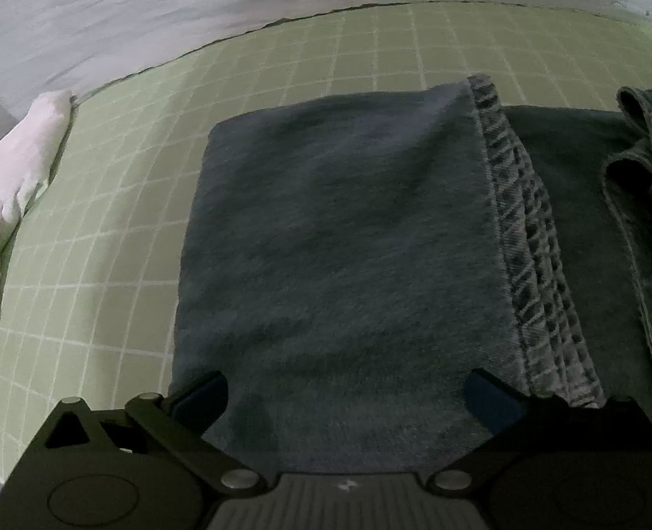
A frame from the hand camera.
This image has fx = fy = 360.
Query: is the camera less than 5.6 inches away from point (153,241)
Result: Nope
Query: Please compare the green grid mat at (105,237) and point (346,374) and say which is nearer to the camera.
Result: point (346,374)
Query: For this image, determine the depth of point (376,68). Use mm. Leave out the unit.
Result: 280
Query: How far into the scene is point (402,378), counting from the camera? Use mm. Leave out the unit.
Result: 143
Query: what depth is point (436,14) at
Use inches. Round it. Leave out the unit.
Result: 13
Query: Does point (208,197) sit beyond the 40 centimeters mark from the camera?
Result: Nope
